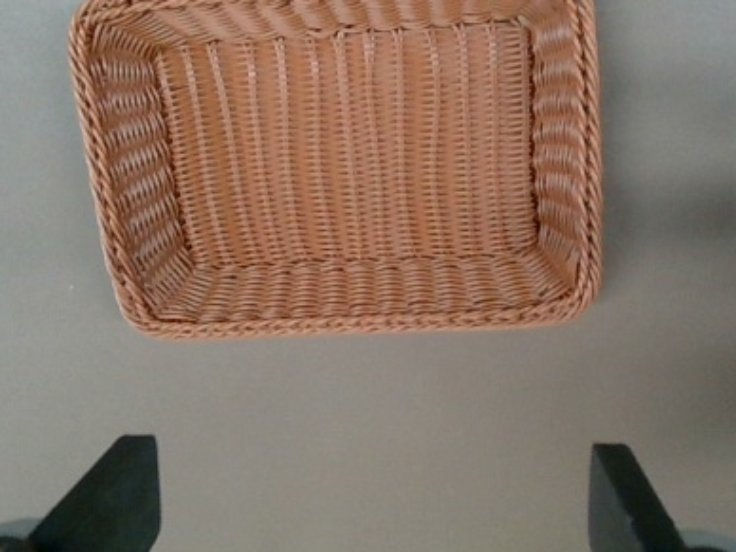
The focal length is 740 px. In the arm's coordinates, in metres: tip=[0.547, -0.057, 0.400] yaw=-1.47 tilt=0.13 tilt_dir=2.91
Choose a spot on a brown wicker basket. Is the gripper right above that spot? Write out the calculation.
Brown wicker basket: pixel (329, 150)
Going straight down, the gripper lands at: (430, 175)
Error right in the image: about -0.076 m
Error up in the image: about 0.020 m
Image right, in the arm's axes = (cos(yaw), sin(yaw)) = (cos(-1.47), sin(-1.47)) = (0.101, -0.995)
Image up, in the arm's axes = (-sin(yaw), cos(yaw)) = (0.995, 0.101)
Move = error right * image right + error up * image up = -0.076 * (0.101, -0.995) + 0.020 * (0.995, 0.101) = (0.012, 0.078) m
Goal = tip + move = (0.547, -0.057) + (0.012, 0.078) = (0.559, 0.021) m
Length of the move = sqrt(0.012^2 + 0.078^2) = 0.079 m
Lined up (within 0.02 m)? 0.079 >= 0.02, so no
